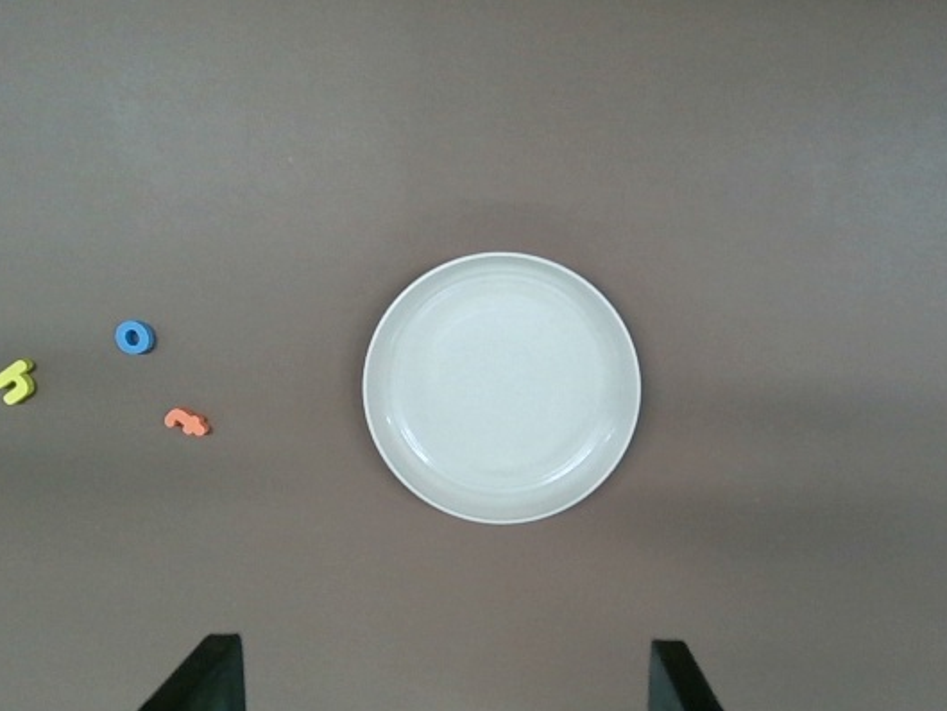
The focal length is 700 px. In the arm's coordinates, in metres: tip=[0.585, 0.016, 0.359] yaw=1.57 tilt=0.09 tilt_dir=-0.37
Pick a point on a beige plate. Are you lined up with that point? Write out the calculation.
Beige plate: at (502, 387)
Where the gripper would land: (494, 387)
Offset right in the picture ≈ 0.005 m
Offset up in the picture ≈ -0.001 m
Picture right, in the arm's axes = (cos(yaw), sin(yaw)) = (cos(1.57), sin(1.57)) = (0.001, 1.000)
Picture up, in the arm's axes = (-sin(yaw), cos(yaw)) = (-1.000, 0.001)
Move = offset right × picture right + offset up × picture up = 0.005 × (0.001, 1.000) + (-0.001) × (-1.000, 0.001) = (0.001, 0.005) m
Goal = tip + move = (0.585, 0.016) + (0.001, 0.005) = (0.586, 0.021) m
Length of the move = √(0.001² + 0.005²) = 0.005 m
Lined up (within 0.02 m)? 0.005 < 0.02, so yes
